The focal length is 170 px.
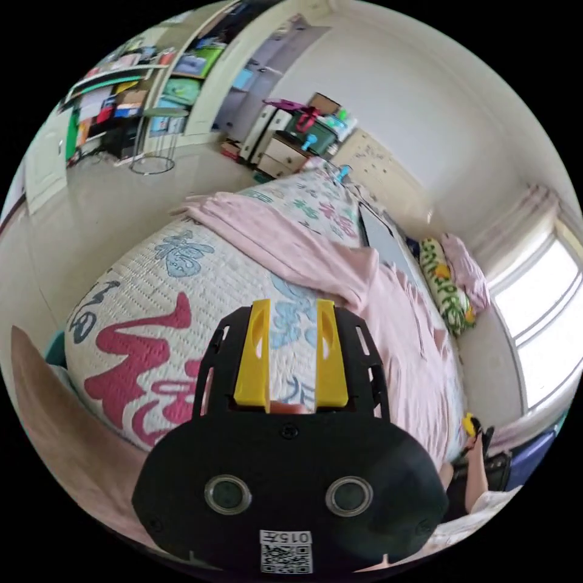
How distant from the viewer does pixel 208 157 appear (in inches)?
75.70

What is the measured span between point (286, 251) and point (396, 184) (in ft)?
10.480

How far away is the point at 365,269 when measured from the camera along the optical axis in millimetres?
621

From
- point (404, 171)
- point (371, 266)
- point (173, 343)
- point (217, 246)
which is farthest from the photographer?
point (404, 171)

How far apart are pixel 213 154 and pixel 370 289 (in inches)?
124.54

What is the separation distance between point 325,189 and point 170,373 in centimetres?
161.5

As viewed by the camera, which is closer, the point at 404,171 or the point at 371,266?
the point at 371,266

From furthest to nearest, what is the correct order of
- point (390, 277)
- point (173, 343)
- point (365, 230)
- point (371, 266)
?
point (365, 230) → point (390, 277) → point (371, 266) → point (173, 343)

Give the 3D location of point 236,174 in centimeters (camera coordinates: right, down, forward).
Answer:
(-80.6, -177.6, 201.4)

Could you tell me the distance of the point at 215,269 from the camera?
327 mm

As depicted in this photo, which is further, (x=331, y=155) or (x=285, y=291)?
(x=331, y=155)

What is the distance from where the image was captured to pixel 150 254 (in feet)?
0.822

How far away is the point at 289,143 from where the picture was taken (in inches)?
72.49

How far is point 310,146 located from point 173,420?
311.7 cm

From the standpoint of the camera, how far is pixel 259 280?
1.281 ft

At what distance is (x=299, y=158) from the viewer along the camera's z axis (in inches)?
74.30

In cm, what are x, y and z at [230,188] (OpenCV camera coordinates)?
(-76.1, -134.1, 177.1)

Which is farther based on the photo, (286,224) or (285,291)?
(286,224)

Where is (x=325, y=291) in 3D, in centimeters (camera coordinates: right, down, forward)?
(9.6, -1.7, 49.1)

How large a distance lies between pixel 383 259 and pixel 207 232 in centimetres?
105.7

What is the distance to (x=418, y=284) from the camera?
1503 mm

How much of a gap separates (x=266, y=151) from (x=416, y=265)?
2.800 meters

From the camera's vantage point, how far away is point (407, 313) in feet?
2.572
